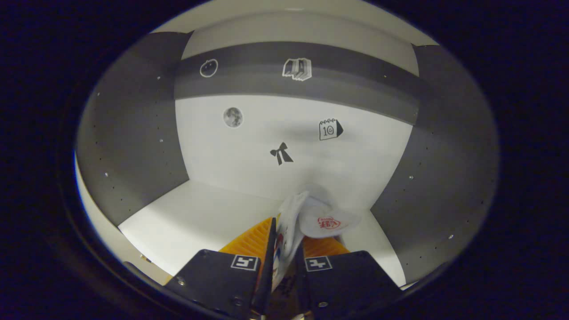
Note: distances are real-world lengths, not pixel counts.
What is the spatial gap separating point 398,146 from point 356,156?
97 millimetres

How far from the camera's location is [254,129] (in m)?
0.241

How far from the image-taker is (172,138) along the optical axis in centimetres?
25.1

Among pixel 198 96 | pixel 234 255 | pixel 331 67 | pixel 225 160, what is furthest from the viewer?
pixel 225 160

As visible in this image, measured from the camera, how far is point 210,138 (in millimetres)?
263

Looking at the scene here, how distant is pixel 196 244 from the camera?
15.4 cm

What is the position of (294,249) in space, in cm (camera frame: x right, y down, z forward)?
(0.7, 7.2, 8.7)

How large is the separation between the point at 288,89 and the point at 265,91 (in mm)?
39

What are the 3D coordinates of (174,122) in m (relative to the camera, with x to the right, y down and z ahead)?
(-0.257, -0.107, 0.244)

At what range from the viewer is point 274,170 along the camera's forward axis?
28.3cm

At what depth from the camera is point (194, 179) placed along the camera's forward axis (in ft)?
1.102

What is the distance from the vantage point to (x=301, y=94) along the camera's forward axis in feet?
0.655

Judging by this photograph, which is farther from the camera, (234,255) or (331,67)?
(331,67)

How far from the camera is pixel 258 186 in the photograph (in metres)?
0.310

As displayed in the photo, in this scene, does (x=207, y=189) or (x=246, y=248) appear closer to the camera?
(x=246, y=248)

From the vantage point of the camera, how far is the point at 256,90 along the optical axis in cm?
20.4

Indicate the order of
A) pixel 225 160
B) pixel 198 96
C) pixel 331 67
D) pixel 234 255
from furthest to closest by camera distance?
pixel 225 160 → pixel 198 96 → pixel 331 67 → pixel 234 255

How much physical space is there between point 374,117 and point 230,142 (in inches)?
10.69

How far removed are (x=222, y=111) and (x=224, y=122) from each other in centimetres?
2.4

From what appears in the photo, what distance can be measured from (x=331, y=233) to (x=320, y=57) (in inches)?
10.30

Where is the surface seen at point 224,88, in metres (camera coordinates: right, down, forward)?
(-0.110, -0.153, 0.204)

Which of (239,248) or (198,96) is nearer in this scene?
(239,248)

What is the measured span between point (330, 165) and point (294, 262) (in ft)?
0.702
